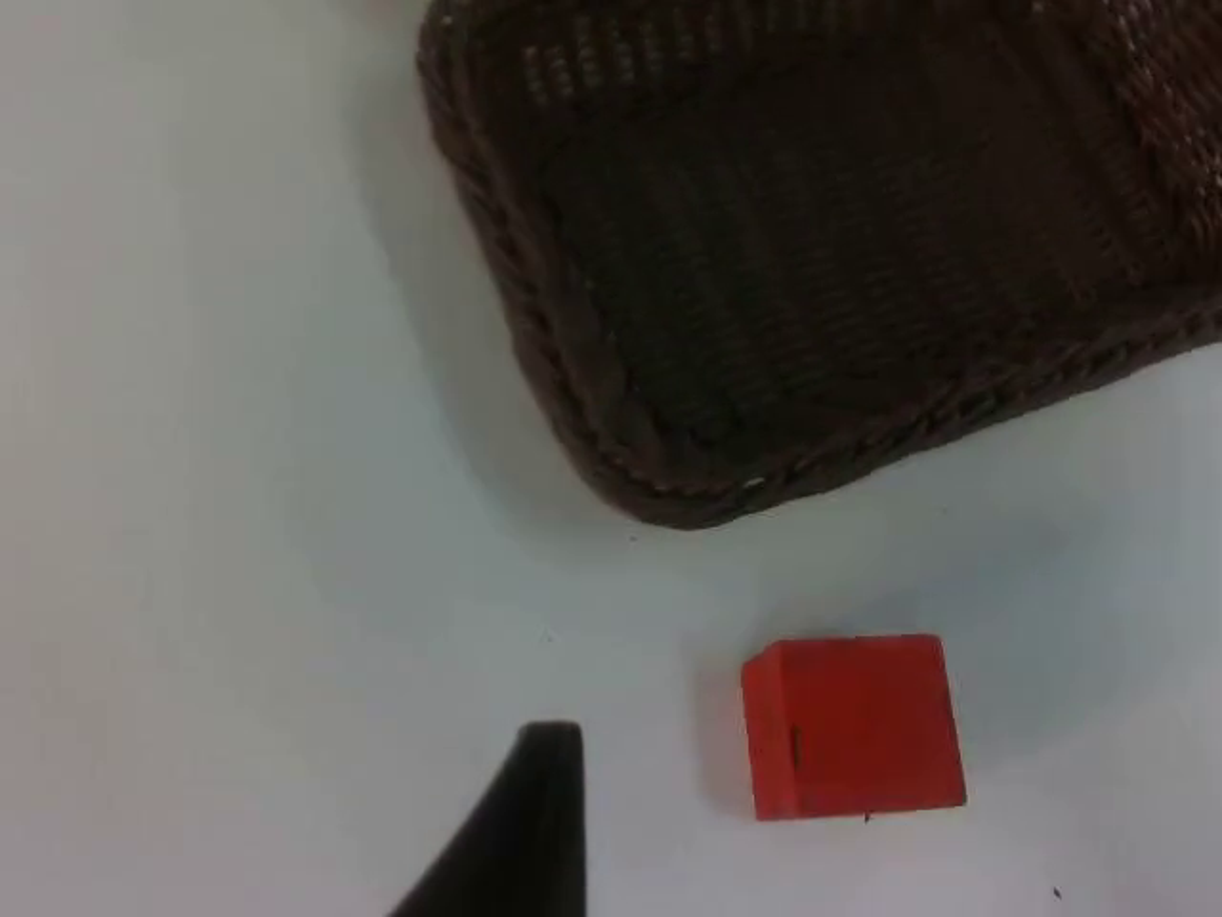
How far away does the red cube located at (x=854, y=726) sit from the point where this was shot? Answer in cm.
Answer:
Its depth is about 33.1 centimeters.
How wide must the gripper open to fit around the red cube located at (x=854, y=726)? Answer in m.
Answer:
I'd estimate 0.064 meters.
